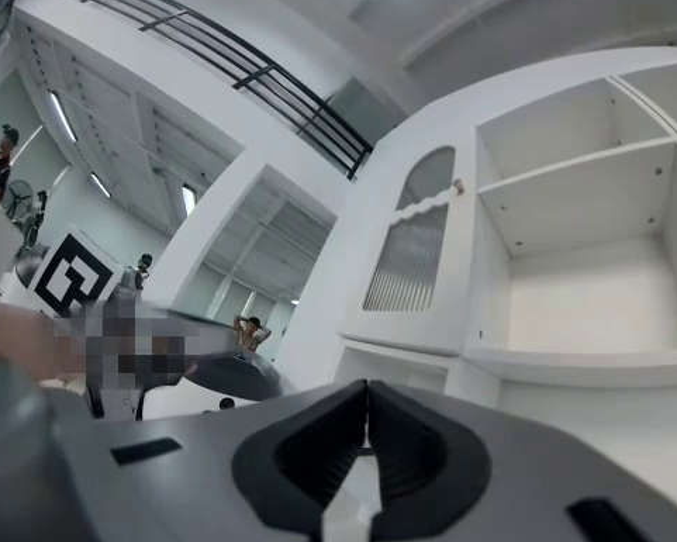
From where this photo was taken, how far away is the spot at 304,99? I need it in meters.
About 2.241 meters
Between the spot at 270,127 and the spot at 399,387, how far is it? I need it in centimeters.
About 218.8 centimeters
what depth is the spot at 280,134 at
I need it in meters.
About 1.737 meters
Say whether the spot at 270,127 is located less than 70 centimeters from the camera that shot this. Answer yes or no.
No
